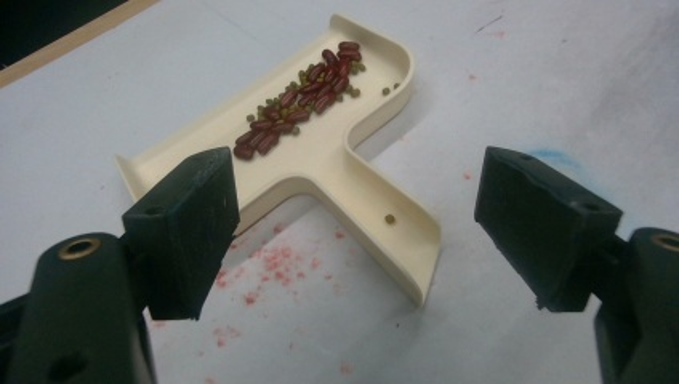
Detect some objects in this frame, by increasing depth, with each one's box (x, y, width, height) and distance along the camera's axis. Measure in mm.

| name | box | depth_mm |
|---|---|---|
| cream plastic tray | [117, 14, 323, 292] | 196 |
| red bean | [234, 144, 21, 16] | 207 |
| red bean | [256, 133, 23, 22] | 209 |
| red bean | [271, 122, 24, 11] | 212 |
| red bean | [285, 109, 24, 16] | 214 |
| red bean | [250, 120, 22, 11] | 216 |
| red bean | [314, 93, 22, 22] | 217 |
| red bean | [263, 106, 19, 16] | 220 |
| red bean | [280, 90, 18, 17] | 224 |
| red bean | [338, 59, 13, 18] | 229 |
| red bean | [338, 50, 24, 11] | 233 |

